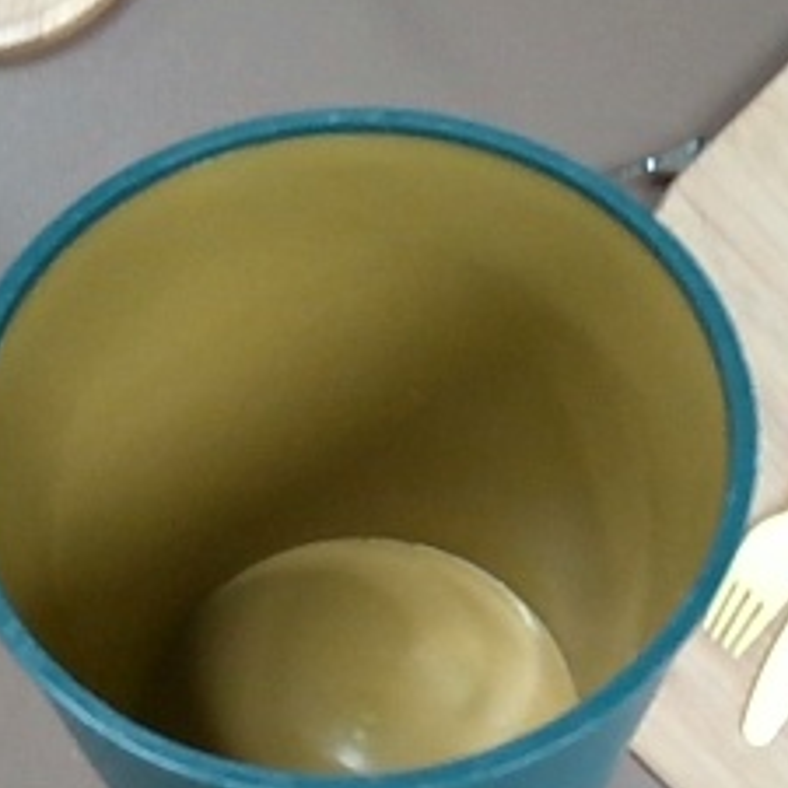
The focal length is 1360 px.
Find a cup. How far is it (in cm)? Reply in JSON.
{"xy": [358, 537], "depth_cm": 22.1}
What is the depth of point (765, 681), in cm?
49.3
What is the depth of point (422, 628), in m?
0.21
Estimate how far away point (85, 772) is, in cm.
50.1
